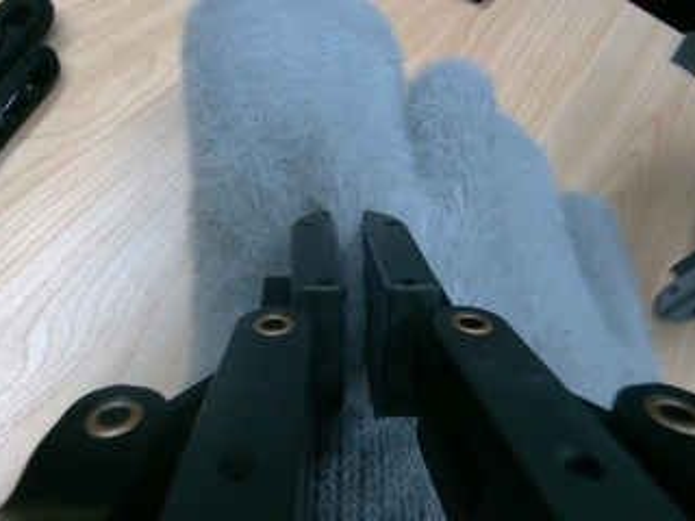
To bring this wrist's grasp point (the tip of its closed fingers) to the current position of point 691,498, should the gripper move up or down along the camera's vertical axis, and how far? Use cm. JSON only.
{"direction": "down", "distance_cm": 1.8}

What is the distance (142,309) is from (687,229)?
0.291 metres

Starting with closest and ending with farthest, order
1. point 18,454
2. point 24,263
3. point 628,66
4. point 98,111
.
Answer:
point 18,454 < point 24,263 < point 98,111 < point 628,66

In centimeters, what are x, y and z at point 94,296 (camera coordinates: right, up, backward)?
(-9.9, -1.4, -17.7)

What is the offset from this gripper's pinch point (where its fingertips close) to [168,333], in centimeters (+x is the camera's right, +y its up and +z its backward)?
(-7.1, -2.1, -6.5)

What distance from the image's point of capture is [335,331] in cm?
8.7

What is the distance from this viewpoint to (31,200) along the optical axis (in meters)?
0.187

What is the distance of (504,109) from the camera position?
0.282 meters

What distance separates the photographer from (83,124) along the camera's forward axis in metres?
0.208

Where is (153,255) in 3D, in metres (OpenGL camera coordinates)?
(-0.081, 0.002, -0.190)

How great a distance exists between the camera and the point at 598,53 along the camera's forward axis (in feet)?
1.093

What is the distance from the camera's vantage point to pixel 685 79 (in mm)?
347

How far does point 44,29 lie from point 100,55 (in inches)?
1.02

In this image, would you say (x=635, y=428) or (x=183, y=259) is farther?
(x=183, y=259)

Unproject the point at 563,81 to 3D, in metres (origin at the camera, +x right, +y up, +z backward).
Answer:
(0.137, 0.114, -0.309)

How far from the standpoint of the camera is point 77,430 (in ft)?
0.183

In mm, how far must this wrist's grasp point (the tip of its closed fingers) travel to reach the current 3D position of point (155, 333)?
101

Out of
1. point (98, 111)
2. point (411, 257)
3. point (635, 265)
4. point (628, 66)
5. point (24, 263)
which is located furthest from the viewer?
point (628, 66)

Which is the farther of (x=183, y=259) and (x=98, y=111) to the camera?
(x=98, y=111)

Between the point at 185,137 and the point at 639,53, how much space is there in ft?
1.061

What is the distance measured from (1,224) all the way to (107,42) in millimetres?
111

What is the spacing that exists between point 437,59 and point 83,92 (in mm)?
197

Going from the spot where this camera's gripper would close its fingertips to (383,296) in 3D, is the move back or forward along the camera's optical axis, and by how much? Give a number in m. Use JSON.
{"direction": "back", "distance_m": 0.027}

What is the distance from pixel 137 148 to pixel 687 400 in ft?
0.701

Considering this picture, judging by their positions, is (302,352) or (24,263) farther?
(24,263)

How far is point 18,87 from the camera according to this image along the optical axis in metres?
0.195

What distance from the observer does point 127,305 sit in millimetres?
179
